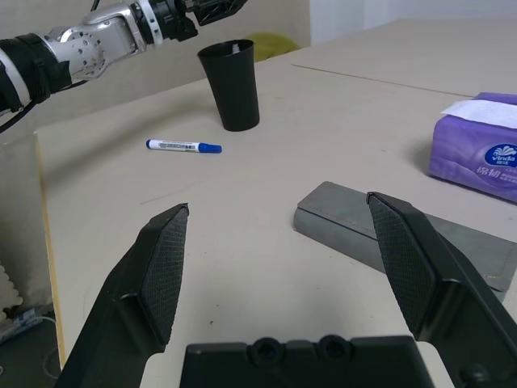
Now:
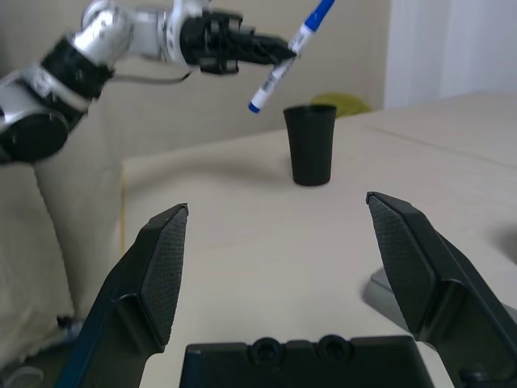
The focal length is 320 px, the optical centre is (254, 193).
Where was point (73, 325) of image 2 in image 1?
[26, 314]
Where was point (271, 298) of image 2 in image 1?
[209, 244]
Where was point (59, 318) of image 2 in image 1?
[5, 309]
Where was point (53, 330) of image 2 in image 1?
[2, 322]
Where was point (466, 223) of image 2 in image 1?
[386, 145]
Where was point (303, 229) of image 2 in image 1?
[236, 174]
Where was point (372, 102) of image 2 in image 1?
[299, 39]
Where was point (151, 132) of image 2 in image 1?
[67, 97]
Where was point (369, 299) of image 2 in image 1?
[299, 226]
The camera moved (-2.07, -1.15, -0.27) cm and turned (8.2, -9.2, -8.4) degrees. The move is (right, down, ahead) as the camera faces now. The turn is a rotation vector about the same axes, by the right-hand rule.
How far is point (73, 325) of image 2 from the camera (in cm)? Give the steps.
Same point in image 1: (26, 314)
Lens distortion: small
Corrected for the turn = (26, 314) rotated by (-8.2, 9.2, 8.4) degrees = (69, 324)
Disparity in x = 69 - 73 = -4 px, too small to triangulate
Depth ≈ 113.2 cm
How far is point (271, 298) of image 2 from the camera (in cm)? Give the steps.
Same point in image 1: (209, 244)
Lens distortion: small
Corrected for the turn = (209, 244) rotated by (-8.2, 9.2, 8.4) degrees = (249, 288)
Disparity in x = 249 - 271 = -22 px
Pixels from centre = 249 - 254 = -5 px
Depth = (focal length · move right - pixels from centre · move ahead) / disparity = (320 · (-2.07) - (-5) · (-0.27)) / (-22) = (-662.4 - 1.35) / (-22) = -663.75 / (-22) = 30.2 cm
